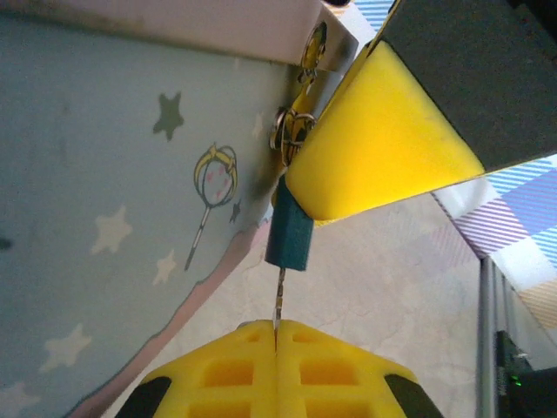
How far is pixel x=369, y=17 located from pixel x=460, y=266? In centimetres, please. 46.3 centimetres
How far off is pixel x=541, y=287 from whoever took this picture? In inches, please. 24.0 inches
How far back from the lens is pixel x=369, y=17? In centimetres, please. 62.0 centimetres
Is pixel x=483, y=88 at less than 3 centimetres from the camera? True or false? false
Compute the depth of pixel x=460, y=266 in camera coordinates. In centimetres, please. 49.7 centimetres
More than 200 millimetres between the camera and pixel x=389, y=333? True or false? true
